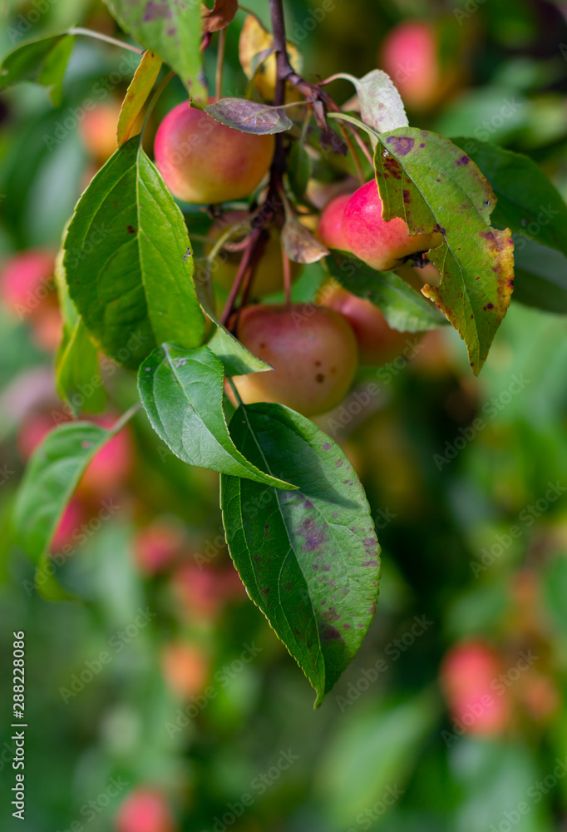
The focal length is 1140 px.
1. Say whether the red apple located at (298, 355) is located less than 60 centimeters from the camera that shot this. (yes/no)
yes
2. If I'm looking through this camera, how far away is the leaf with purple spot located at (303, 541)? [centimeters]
32.9
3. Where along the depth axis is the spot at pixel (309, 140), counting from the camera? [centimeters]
36.9
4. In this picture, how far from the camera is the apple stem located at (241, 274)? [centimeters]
36.9
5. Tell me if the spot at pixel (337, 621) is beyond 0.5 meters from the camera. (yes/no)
no
